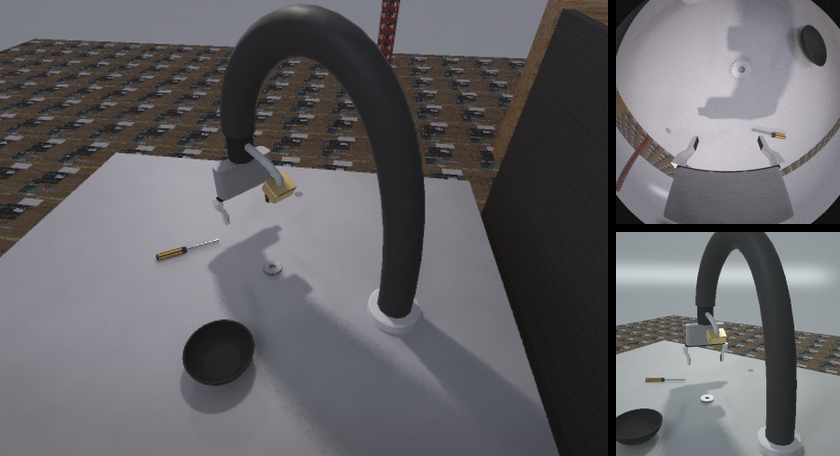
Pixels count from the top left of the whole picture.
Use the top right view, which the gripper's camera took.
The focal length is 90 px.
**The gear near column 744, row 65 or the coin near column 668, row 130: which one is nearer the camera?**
the gear

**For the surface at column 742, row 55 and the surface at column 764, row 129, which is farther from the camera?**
the surface at column 764, row 129

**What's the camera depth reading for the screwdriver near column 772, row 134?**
about 22 cm

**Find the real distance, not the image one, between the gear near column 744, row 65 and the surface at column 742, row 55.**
about 2 cm

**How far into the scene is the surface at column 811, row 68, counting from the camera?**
about 14 cm

